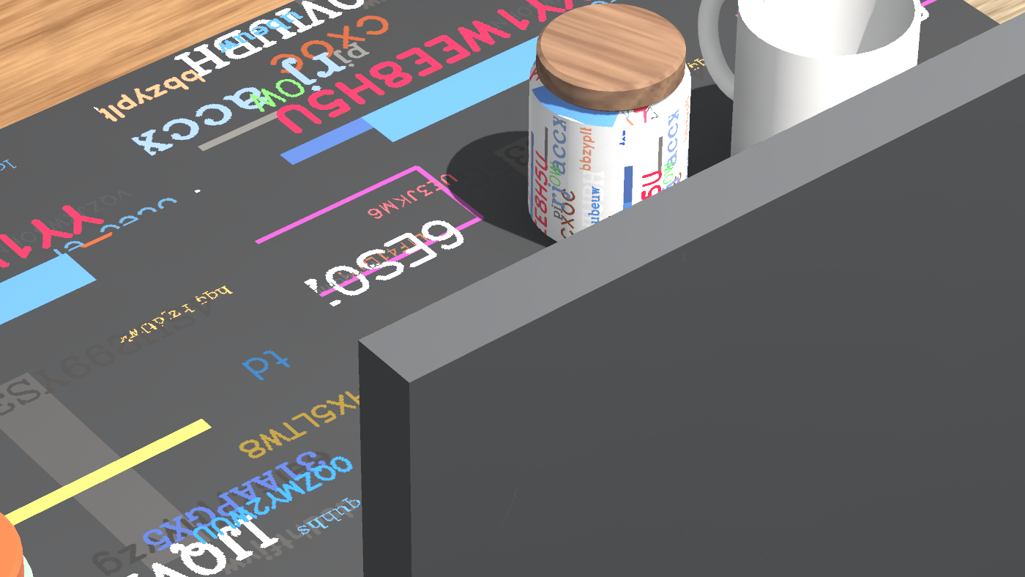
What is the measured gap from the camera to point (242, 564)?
1770 mm

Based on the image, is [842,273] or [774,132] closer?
[842,273]

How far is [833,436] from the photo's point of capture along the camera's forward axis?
1.089m

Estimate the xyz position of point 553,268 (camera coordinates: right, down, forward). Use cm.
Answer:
(1.0, -0.5, 99.7)

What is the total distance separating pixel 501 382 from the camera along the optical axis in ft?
3.232

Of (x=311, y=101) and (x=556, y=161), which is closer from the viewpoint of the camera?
(x=556, y=161)

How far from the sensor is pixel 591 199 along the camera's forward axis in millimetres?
1913

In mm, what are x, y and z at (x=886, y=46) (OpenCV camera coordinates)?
(173, -112, 1900)

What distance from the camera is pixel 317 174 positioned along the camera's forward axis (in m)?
1.988

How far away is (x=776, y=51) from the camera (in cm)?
190.0

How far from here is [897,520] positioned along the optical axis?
1.131 meters

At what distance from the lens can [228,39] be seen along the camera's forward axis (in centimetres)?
207.5

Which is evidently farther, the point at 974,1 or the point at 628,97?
the point at 974,1

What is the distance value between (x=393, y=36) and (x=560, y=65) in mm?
208

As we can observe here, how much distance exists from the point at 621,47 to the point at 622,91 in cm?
3.1

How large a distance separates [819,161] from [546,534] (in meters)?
0.116

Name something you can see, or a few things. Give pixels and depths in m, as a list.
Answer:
- jar [605,115]: 1.886 m

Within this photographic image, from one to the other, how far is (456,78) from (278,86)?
0.292 feet
